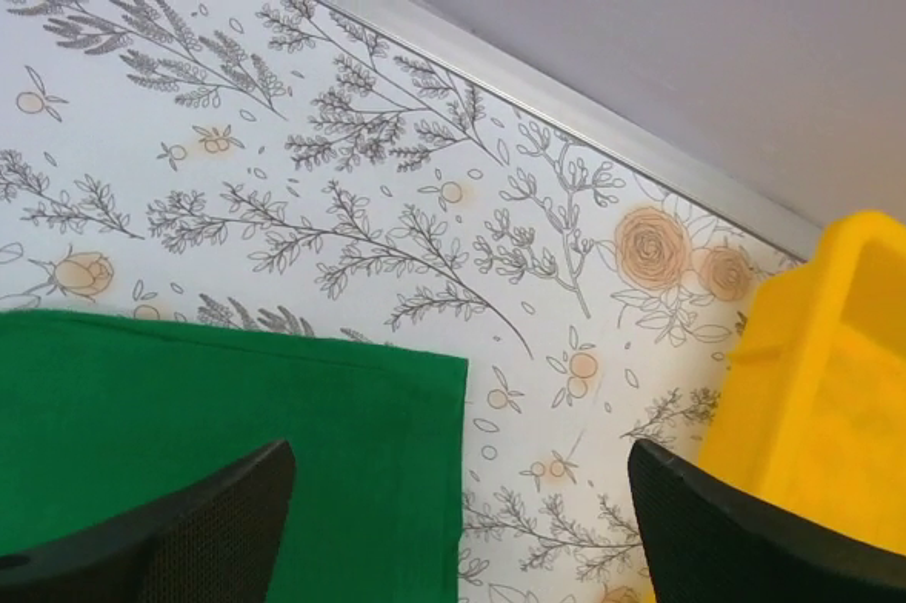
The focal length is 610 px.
The gripper lines up with the yellow tray seen at (836, 426) by moving to the right.
Compared with the yellow tray seen at (836, 426), the cloth seen at (103, 414) sits to the left in the photo.
